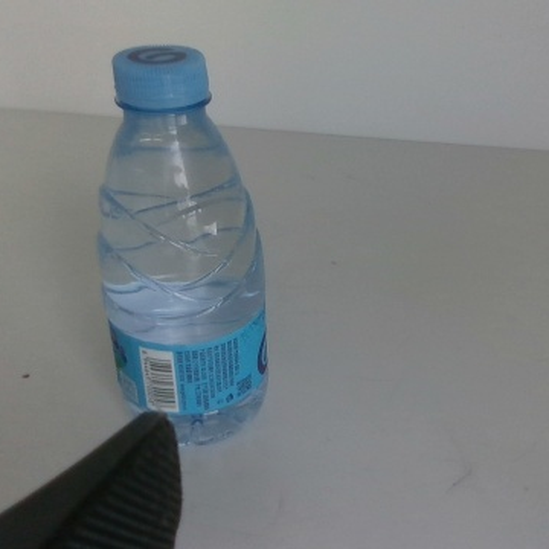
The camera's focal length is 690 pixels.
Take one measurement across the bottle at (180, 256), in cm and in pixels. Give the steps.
True size ≈ 16.2 cm
Edges: (156, 46), (202, 443)
Apparent size = √((202 − 156)² + (443 − 46)²) = 400 px
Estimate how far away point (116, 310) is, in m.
0.270
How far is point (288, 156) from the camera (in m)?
0.581
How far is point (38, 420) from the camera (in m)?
0.306
